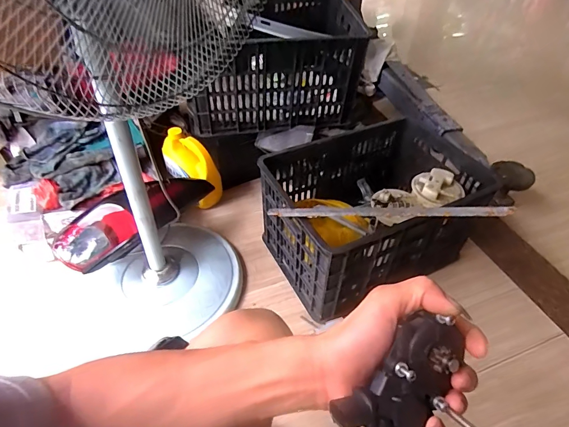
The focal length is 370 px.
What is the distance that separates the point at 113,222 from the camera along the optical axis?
80.8cm

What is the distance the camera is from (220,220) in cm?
111.4

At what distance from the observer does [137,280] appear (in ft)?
2.996

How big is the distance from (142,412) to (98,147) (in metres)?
0.899

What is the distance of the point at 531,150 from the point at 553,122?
35.0 centimetres

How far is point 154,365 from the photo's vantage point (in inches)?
12.22

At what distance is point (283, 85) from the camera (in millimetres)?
1017

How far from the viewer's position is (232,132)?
1.076m

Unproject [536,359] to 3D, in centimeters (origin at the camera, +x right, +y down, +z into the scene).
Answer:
(56.1, 32.6, 81.6)

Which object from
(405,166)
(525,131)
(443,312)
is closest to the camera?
(443,312)

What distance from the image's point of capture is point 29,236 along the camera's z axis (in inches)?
35.04

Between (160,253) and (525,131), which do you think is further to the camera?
(525,131)

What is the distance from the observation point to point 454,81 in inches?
74.68

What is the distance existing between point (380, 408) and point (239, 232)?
0.853 meters

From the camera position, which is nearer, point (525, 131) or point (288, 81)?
point (288, 81)

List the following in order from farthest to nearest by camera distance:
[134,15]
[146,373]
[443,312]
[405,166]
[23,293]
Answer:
[405,166]
[23,293]
[134,15]
[146,373]
[443,312]

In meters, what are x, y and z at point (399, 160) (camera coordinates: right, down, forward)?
(0.368, -0.167, 1.168)

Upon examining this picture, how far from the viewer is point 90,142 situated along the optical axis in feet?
3.350

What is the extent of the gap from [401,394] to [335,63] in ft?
2.969

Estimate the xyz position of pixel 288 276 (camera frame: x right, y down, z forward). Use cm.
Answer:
(1.0, 16.3, 95.4)

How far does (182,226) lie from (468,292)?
0.795 m

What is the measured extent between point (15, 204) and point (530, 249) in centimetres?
137.4

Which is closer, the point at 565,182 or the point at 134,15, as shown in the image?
the point at 134,15
